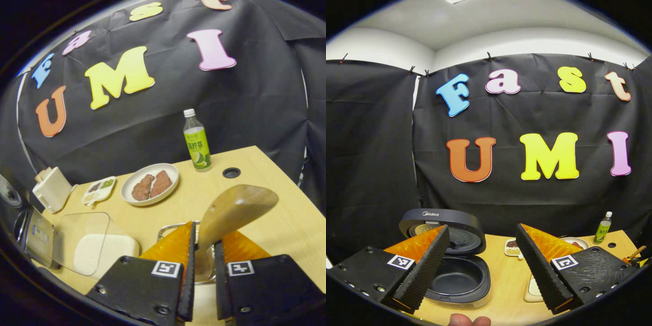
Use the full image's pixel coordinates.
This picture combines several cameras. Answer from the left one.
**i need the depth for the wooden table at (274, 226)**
About 17.6 cm from the camera.

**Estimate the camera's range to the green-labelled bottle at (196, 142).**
Somewhere near 39.0 cm.

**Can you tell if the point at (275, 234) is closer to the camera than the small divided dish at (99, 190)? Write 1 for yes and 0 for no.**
1

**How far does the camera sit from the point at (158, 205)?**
Roughly 37.3 cm from the viewpoint.

